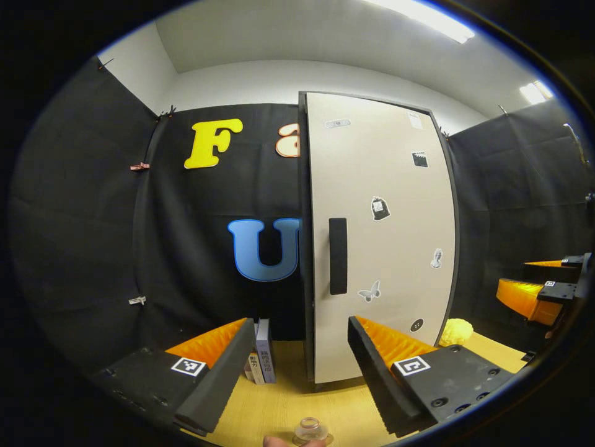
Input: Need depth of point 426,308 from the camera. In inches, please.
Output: Somewhere near 13.8 inches.
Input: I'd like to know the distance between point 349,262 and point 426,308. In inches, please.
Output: ~10.0 inches
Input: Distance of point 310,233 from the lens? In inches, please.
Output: It's about 13.8 inches away.
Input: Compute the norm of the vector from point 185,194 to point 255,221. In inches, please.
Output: Estimated: 13.7 inches.
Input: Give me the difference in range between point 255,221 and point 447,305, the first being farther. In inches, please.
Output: It's 16.7 inches farther away.
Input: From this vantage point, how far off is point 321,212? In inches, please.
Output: Somewhere near 13.6 inches.
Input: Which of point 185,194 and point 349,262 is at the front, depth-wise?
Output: Point 349,262 is closest.
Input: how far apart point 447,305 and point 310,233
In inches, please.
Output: That's roughly 16.5 inches.
